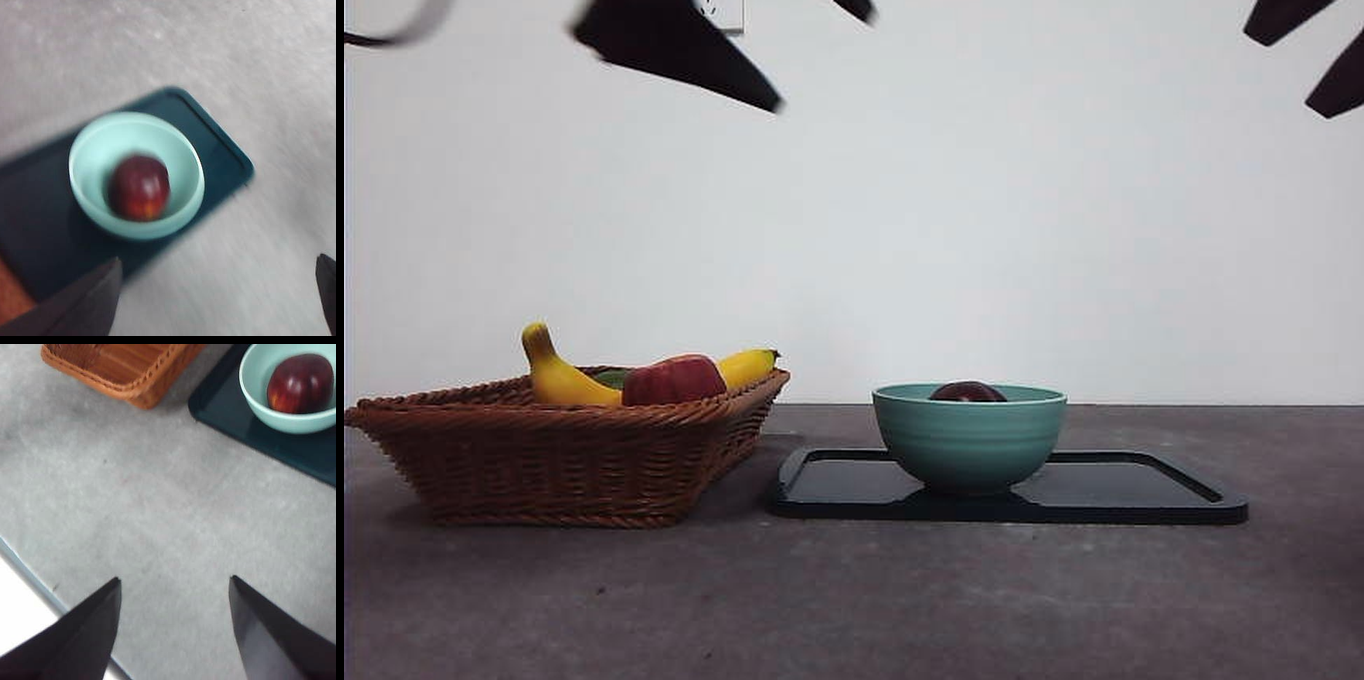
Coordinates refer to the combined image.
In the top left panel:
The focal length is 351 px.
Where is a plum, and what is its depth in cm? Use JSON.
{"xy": [139, 186], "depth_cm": 31.7}
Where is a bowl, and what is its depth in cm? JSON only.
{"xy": [188, 163], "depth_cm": 36.7}
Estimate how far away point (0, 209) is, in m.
0.32
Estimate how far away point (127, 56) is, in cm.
46.6
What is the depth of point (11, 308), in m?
0.24
